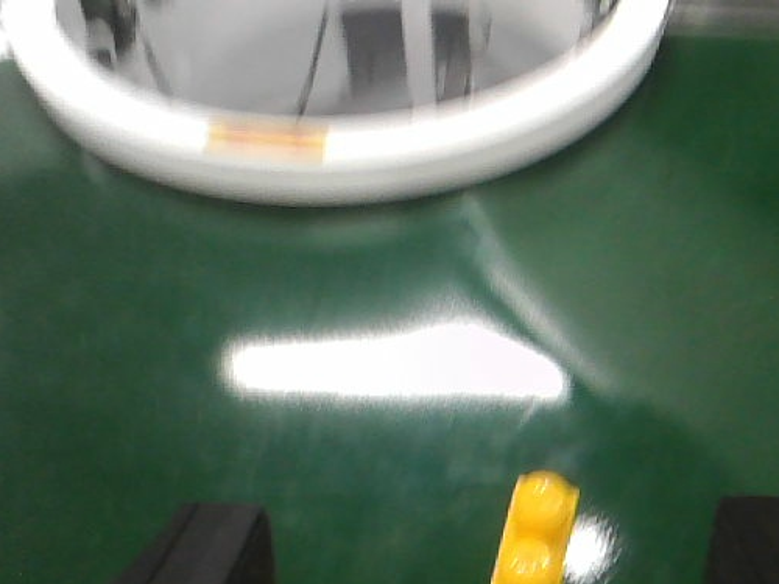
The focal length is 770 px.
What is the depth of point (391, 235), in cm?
59.3
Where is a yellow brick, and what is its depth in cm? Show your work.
Position in the image: (528, 575)
Endpoints: (500, 547), (563, 559)
Span in pixels = sqrt((563 - 500)**2 + (559 - 547)**2) = 64 px
Physical span ~ 3.2 cm
Depth = focal length * physical span / span in pixels = 770 * 3.2 / 64 = 38.5 cm
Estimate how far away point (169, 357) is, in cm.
52.4
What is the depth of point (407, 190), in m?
0.564
